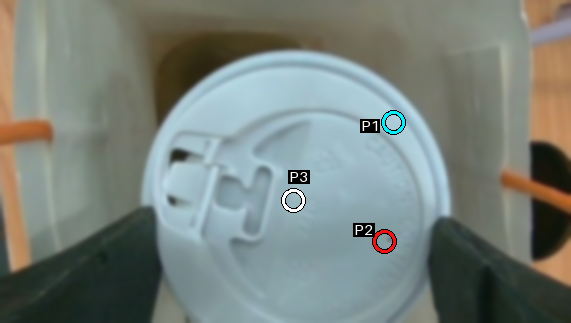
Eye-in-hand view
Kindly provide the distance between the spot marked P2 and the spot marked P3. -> 27 mm
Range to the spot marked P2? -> 144 mm
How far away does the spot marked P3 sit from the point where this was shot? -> 146 mm
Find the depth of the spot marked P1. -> 141 mm
